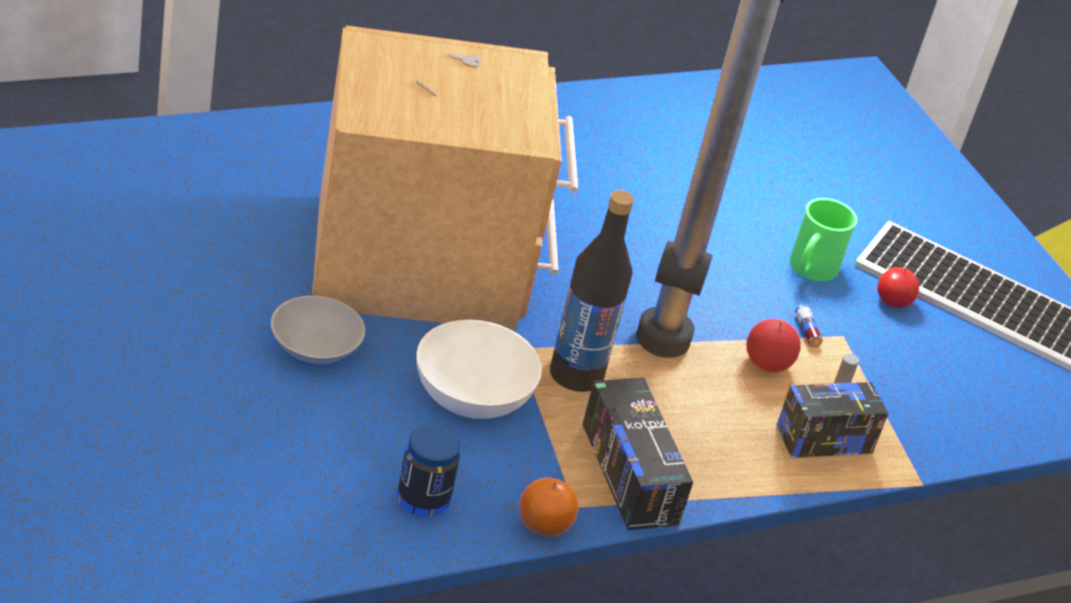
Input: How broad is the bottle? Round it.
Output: around 8 cm
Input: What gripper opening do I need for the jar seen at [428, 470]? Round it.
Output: around 6 cm
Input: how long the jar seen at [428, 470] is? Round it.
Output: around 11 cm
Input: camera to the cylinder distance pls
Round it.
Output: around 275 cm
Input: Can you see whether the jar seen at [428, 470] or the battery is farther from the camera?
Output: the battery
